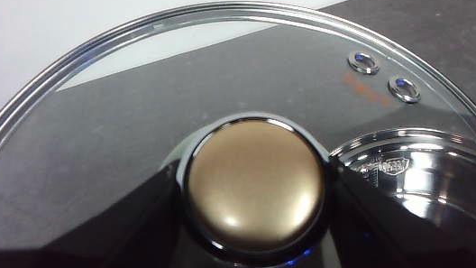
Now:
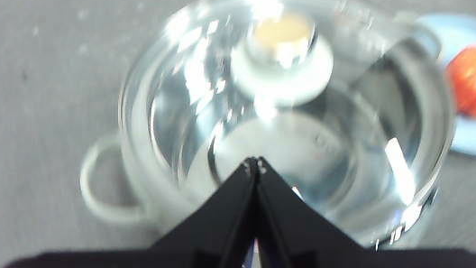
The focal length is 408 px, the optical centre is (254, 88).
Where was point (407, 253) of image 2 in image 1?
on the gripper
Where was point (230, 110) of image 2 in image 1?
hidden
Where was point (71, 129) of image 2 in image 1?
hidden
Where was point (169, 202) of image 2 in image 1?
out of view
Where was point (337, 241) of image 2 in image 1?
on the gripper
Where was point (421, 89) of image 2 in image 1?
out of view
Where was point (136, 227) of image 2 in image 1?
out of view
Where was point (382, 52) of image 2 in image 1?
out of view
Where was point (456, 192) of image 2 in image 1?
out of view
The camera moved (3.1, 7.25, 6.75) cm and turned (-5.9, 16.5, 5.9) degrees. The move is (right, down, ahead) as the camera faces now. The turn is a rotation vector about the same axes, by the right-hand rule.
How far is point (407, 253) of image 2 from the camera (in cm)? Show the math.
Same point in image 1: it moves with the camera, so can't triangulate
Depth by eye ~ 5.7 cm
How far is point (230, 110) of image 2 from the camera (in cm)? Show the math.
Same point in image 1: hidden, so can't triangulate
Depth by eye ~ 41.9 cm
